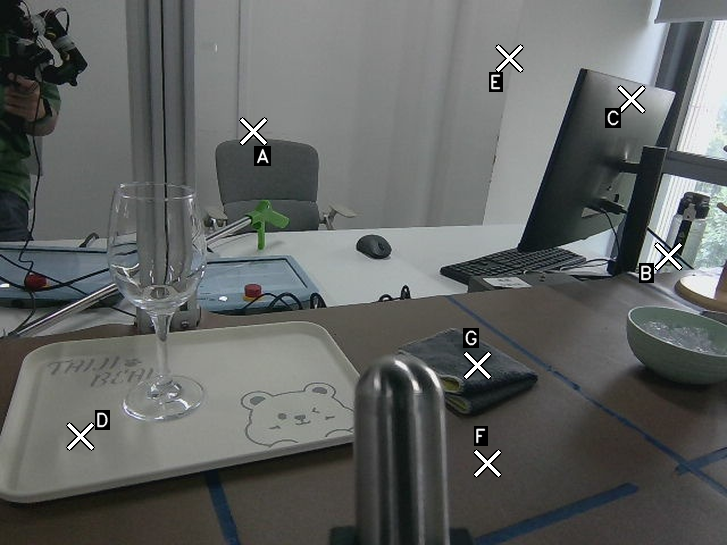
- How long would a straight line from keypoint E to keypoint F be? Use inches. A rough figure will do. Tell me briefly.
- About 83 inches apart.
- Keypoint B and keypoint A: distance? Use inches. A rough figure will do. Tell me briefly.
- About 76 inches.
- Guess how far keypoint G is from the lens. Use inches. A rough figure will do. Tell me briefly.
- Looks like 23 inches.
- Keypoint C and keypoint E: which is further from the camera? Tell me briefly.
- Keypoint E, I'd say.
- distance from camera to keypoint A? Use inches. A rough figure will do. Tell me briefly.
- Around 101 inches.
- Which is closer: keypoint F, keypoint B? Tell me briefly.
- Keypoint F is closer to the camera.
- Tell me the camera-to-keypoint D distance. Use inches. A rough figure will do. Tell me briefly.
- Keypoint D sits about 17 inches away.
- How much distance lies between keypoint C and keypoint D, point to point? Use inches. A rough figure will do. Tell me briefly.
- My estimate is 41 inches.
